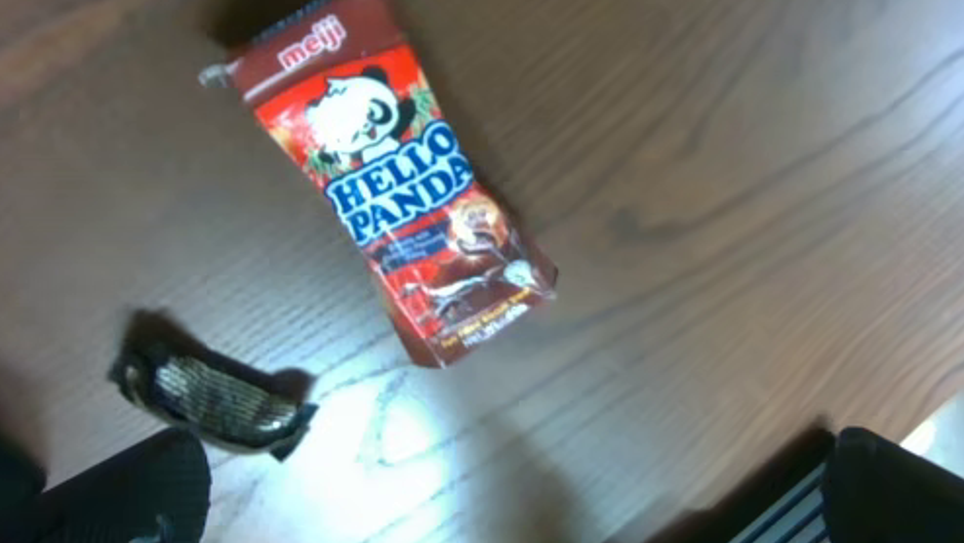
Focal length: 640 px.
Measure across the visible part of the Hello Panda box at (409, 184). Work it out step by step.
Physical span ≈ 14.0 cm
Opposite edges: (299, 12), (501, 328)
Span in pixels = √((501 - 299)² + (328 - 12)²) = 375 px
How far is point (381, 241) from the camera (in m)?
0.24
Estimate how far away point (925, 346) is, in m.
0.42
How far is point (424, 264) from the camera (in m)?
0.25
